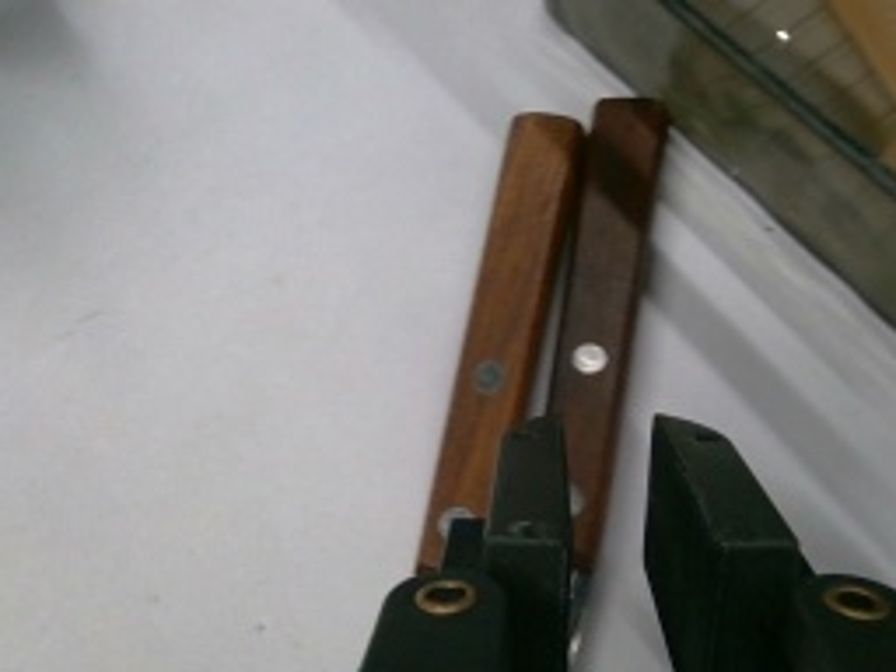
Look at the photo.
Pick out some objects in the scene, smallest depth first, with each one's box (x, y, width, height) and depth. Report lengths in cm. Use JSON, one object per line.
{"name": "wooden handle knife", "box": [416, 112, 168, 458], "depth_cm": 14.6}
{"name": "wooden handle knife", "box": [546, 98, 122, 476], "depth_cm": 15.1}

